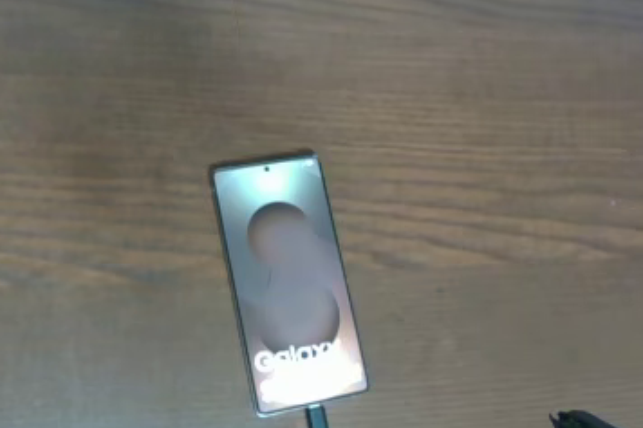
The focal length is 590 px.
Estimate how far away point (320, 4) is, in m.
0.437
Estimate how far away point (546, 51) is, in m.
0.468
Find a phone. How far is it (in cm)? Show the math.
Position in the image: (273, 208)
Edge pixels: (261, 160), (313, 404)
Span in pixels = √((313 − 261)² + (404 − 160)²) = 249 px
Actual span ≈ 16.2 cm
Depth = focal length × actual span / span in pixels = 590 × 16.2 / 249 = 38.4 cm
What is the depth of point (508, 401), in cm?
40.7
